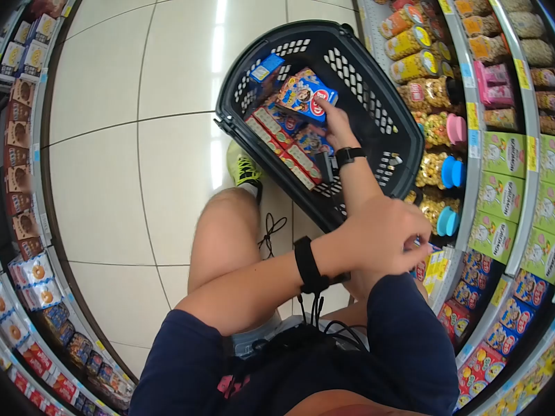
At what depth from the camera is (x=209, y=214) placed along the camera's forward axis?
33.1cm

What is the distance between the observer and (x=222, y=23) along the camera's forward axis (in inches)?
110.21

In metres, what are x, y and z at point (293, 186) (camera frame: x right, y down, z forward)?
(0.030, -0.041, 0.411)

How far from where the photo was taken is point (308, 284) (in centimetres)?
23.0

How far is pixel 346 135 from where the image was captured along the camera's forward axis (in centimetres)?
40.8

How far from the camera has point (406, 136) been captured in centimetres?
46.9

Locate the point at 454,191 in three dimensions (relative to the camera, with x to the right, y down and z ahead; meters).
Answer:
(0.677, -0.053, 0.605)

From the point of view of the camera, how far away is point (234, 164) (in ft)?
2.332

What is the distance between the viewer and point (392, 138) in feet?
1.715

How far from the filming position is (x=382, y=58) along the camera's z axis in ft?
2.074

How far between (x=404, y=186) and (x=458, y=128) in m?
0.267

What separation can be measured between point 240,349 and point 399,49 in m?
1.053

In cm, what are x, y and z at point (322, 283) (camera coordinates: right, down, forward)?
(5.3, 8.9, 23.4)

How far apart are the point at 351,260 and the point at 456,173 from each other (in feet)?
1.709

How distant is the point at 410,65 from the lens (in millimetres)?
520

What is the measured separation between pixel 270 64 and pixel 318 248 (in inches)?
15.97
